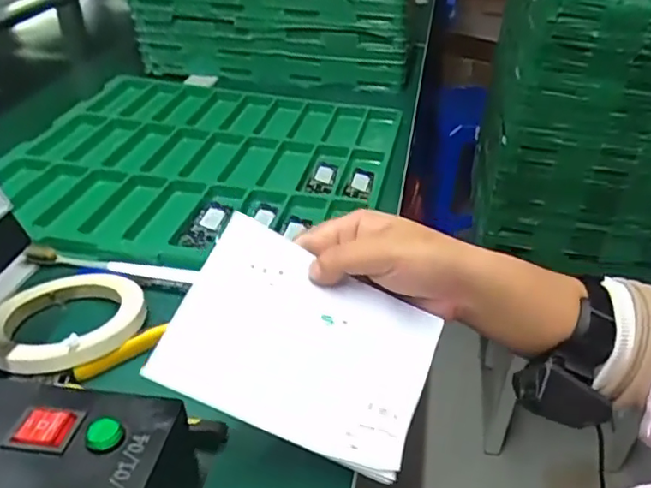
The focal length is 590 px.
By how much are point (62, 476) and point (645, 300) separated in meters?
0.37

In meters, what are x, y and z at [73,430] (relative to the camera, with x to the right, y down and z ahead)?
(-0.123, 0.092, 0.301)

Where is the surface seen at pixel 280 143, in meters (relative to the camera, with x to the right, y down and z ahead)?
(-0.053, -0.122, 0.726)

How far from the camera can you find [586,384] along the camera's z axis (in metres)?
0.37

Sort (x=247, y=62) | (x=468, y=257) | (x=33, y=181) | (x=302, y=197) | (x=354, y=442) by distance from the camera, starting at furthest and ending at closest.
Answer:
(x=247, y=62) → (x=33, y=181) → (x=302, y=197) → (x=468, y=257) → (x=354, y=442)

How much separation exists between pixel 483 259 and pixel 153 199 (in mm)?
398

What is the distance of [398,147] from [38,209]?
472 millimetres

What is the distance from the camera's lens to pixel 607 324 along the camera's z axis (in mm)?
367

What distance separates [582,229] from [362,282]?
1.924ft

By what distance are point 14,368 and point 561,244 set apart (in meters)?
0.71

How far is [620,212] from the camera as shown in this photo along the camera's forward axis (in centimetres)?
80.5

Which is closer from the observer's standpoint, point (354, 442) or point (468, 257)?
point (354, 442)

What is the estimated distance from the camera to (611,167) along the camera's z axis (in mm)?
777

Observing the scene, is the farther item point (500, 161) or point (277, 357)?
point (500, 161)

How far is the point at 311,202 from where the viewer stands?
611 millimetres

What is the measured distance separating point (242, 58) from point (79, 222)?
16.09 inches

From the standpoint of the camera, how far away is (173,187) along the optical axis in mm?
653

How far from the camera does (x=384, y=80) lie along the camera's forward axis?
35.69 inches

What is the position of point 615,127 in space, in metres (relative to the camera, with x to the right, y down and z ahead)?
(0.380, -0.154, 0.737)

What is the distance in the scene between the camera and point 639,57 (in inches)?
26.83

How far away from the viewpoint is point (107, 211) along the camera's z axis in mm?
663

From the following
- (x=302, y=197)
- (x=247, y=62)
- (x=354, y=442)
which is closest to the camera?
(x=354, y=442)

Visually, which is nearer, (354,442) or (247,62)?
(354,442)
